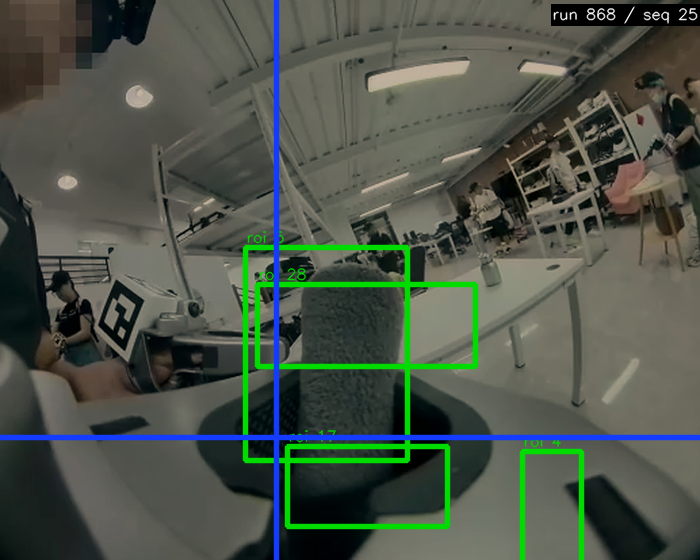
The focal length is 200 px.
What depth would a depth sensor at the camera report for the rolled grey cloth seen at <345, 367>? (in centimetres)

7.5 centimeters

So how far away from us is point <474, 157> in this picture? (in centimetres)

464.8 centimeters

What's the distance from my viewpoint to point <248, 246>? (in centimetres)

128.2 centimeters

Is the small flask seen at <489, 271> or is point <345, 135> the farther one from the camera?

point <345, 135>

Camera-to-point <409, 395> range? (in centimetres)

7.6 centimeters

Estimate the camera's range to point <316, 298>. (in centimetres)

8.4 centimeters

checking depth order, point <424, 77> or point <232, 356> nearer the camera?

point <232, 356>

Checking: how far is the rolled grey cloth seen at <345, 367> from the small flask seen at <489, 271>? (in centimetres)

92.3 centimeters

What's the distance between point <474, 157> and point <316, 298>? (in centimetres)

669.7 centimeters

